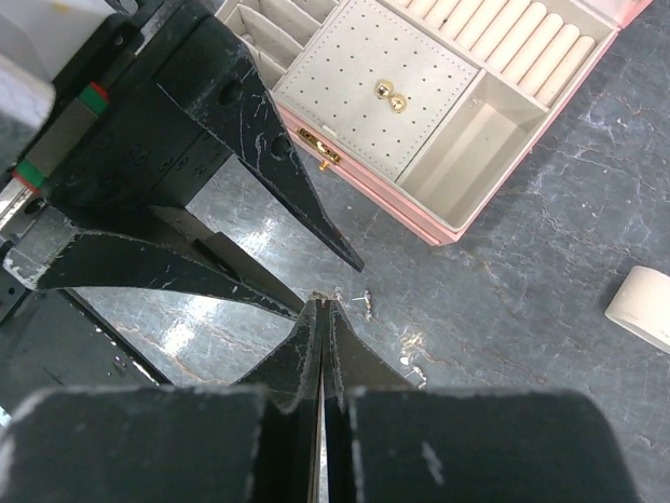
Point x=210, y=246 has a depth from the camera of 16.3 centimeters.
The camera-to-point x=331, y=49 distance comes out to 28.8 centimeters.
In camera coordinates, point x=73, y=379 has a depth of 37.5 centimeters.
